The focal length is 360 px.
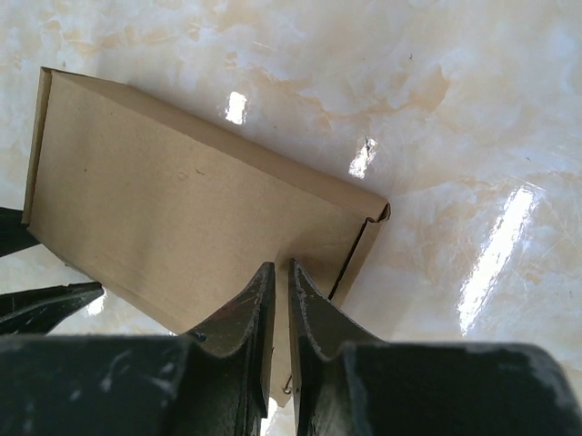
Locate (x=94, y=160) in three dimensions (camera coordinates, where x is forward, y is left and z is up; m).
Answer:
(0.177, 0.099, 0.030)

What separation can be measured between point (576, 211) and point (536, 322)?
0.182 ft

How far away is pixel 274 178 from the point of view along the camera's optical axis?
146 mm

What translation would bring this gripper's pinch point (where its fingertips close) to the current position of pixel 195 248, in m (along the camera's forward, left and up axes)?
(0.017, 0.041, 0.007)

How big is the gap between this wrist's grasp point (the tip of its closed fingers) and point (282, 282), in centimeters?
0.9

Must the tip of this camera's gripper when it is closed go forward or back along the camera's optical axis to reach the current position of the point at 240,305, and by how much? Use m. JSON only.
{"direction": "back", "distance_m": 0.052}

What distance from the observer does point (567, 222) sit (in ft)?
0.52

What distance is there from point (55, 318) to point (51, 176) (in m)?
0.09

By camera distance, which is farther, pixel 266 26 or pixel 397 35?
pixel 266 26

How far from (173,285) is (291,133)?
10.0 centimetres

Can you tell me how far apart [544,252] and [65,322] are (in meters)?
0.33

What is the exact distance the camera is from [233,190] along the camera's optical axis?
154mm

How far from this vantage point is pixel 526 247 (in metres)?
0.17

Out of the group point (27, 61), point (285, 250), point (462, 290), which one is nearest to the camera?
point (285, 250)

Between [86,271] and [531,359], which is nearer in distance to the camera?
[531,359]

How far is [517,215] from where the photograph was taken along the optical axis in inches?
6.47

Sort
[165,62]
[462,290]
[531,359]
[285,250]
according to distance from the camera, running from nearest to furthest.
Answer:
1. [531,359]
2. [285,250]
3. [462,290]
4. [165,62]

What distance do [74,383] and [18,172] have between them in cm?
31.3

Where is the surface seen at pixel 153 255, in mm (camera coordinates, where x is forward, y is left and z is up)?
(175, 68, -17)

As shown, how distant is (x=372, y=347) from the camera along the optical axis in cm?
3.4

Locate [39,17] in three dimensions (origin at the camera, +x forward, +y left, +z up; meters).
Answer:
(0.239, 0.170, 0.138)

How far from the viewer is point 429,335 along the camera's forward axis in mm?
188

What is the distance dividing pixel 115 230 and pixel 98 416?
16.9 centimetres

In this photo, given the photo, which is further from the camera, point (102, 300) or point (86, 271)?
point (102, 300)

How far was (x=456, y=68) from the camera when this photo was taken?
0.16m

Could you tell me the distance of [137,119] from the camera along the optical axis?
0.538 feet

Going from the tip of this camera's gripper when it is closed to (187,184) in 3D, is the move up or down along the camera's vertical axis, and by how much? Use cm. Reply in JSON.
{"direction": "up", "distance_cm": 3.6}
